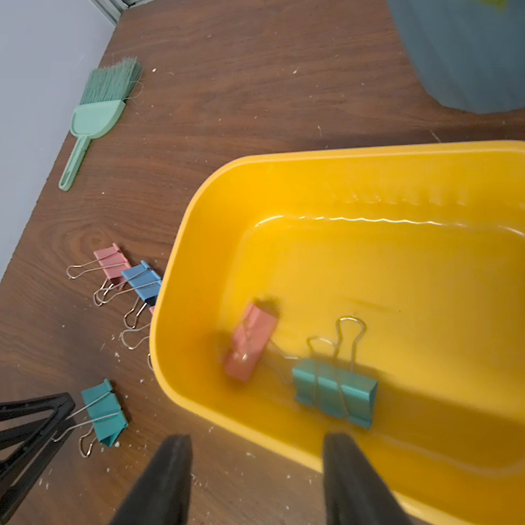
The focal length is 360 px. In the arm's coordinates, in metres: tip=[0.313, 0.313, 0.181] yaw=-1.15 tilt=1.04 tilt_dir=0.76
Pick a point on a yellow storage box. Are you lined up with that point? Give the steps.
Yellow storage box: at (435, 281)
Going straight down, the gripper lands at: (375, 458)
Error right in the picture ~ 0.053 m
Error up in the picture ~ 0.094 m
Picture right, in the arm's axes = (cos(yaw), sin(yaw)) = (cos(-1.15), sin(-1.15)) = (0.408, -0.913)
Picture up, in the arm's axes = (-sin(yaw), cos(yaw)) = (0.913, 0.408)
Move = error right * picture right + error up * picture up = 0.053 * (0.408, -0.913) + 0.094 * (0.913, 0.408) = (0.107, -0.010) m
Target = tip + move = (0.313, 0.313) + (0.107, -0.010) = (0.420, 0.303) m
Length of the move = sqrt(0.107**2 + (-0.010)**2) = 0.107 m
Lined up (within 0.02 m)? 0.107 >= 0.02, so no
